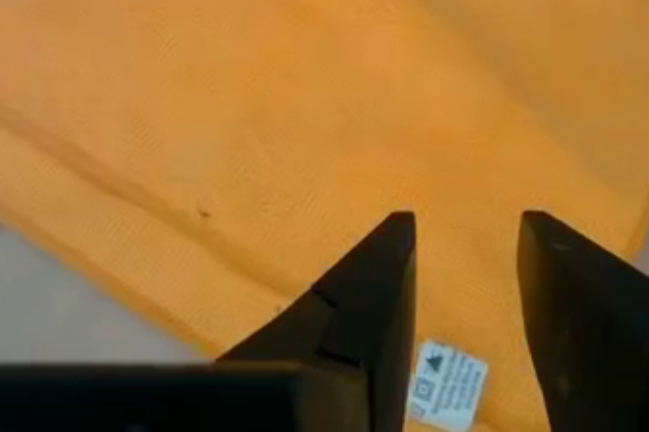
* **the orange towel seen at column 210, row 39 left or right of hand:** left
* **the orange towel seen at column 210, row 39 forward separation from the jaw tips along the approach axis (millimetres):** 131
